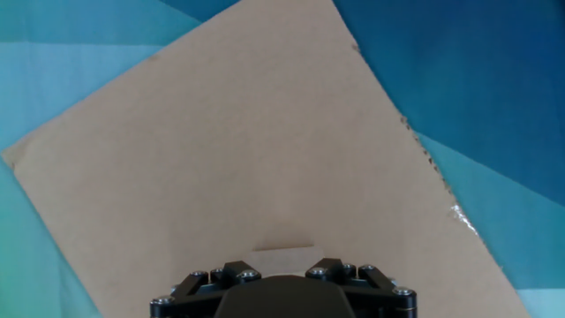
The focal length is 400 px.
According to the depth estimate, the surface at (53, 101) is 324 millimetres from the camera.
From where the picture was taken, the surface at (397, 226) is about 319 millimetres away.
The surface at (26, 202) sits 323 millimetres from the camera.
